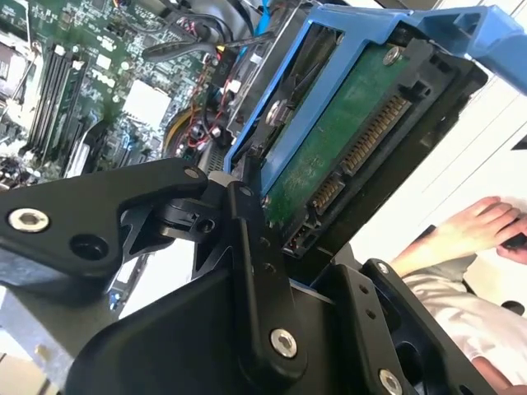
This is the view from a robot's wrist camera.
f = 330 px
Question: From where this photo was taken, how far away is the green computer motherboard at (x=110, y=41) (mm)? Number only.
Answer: 356

